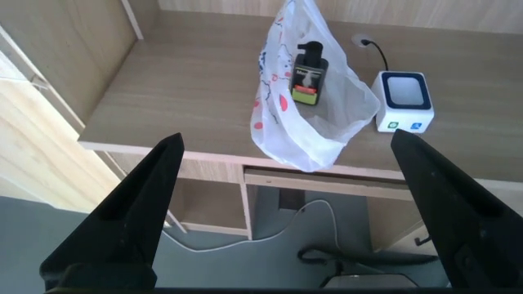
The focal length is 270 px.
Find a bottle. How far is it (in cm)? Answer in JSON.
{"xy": [308, 73], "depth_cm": 49.0}
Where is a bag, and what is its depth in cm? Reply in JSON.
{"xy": [278, 122], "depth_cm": 45.8}
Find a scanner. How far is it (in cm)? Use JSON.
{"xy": [403, 102], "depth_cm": 48.9}
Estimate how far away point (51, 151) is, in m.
0.64
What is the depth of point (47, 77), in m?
0.46
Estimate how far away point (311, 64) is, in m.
0.48
